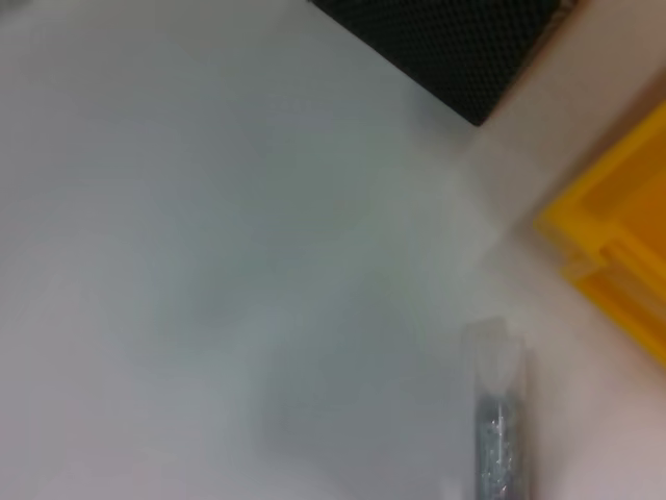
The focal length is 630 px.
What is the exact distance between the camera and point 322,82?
20.3cm

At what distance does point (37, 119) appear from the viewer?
206mm

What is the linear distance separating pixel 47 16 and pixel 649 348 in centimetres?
20.9

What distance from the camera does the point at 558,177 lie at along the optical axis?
19.8cm

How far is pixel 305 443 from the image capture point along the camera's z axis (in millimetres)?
194

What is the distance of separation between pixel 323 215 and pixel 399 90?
1.84 inches

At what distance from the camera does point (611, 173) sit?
0.122 metres

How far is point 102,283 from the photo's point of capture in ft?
0.660

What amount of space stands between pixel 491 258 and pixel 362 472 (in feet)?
0.251

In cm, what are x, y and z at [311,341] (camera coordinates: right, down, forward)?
(-0.9, 2.8, 19.7)

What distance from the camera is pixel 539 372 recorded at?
193 mm

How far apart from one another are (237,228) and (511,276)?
0.087 meters

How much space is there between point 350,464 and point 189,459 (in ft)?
0.162

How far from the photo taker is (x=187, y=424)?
196 mm

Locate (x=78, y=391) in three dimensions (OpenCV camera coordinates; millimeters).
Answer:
(-82, 44, 199)

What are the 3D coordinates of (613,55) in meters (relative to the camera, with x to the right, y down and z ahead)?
(0.086, -0.062, 0.200)

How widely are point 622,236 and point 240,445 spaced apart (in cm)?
12.6

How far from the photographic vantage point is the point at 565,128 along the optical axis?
0.653 feet
